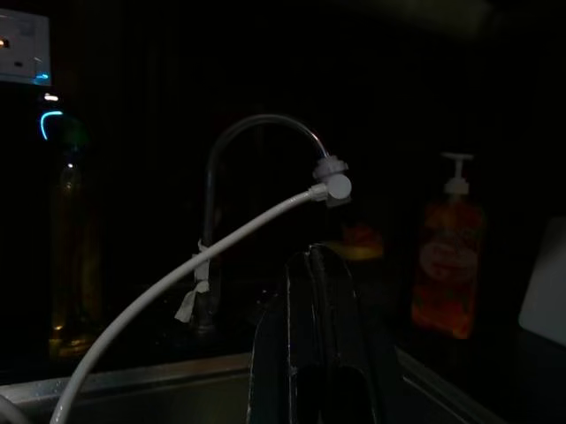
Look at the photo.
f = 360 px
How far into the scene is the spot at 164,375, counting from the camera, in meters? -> 0.426
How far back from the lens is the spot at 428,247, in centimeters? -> 53.1
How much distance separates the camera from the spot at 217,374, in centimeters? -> 44.7
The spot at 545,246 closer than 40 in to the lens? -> yep
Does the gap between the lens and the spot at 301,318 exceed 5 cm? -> yep
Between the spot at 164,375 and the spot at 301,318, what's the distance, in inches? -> 16.6
